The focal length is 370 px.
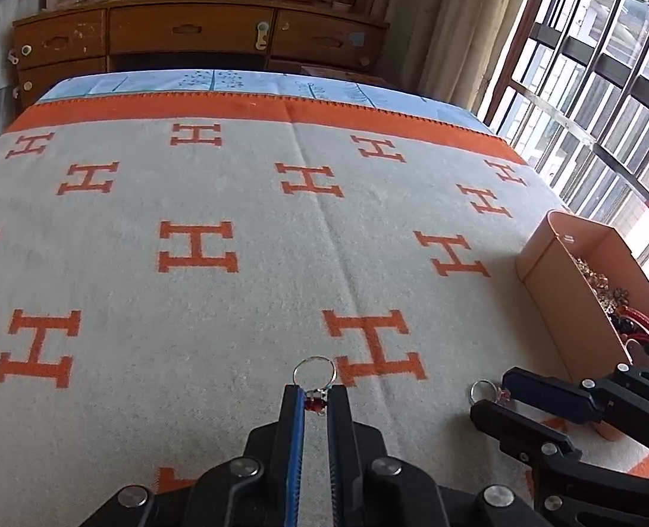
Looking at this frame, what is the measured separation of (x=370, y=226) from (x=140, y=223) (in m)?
0.155

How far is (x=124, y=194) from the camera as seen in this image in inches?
8.95

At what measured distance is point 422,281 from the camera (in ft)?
0.742

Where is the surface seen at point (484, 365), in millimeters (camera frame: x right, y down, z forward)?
(92, 57, 188)

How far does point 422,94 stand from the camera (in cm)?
82.6

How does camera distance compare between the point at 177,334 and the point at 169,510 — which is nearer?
the point at 169,510

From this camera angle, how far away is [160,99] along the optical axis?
0.354 m

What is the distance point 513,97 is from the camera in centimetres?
84.2

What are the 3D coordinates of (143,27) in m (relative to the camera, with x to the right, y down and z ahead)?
(-0.517, -0.703, 0.805)

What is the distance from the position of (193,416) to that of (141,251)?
10.5 cm

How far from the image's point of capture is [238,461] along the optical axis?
0.248ft

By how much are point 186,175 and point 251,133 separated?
0.303ft

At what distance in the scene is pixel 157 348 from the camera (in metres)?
0.155

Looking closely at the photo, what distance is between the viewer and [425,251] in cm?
24.7

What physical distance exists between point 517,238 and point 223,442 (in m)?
0.286

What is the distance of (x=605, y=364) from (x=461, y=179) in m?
0.234

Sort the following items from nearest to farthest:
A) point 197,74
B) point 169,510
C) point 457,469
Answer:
point 169,510 < point 457,469 < point 197,74

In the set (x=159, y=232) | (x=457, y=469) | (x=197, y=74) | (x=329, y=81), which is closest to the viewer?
(x=457, y=469)

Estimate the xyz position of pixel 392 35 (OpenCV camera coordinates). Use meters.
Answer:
(0.217, -0.726, 0.981)

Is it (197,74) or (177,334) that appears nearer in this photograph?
(177,334)

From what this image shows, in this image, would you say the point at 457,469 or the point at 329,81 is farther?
the point at 329,81

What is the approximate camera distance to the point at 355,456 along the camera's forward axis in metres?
0.080

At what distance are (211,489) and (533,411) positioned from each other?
0.601ft
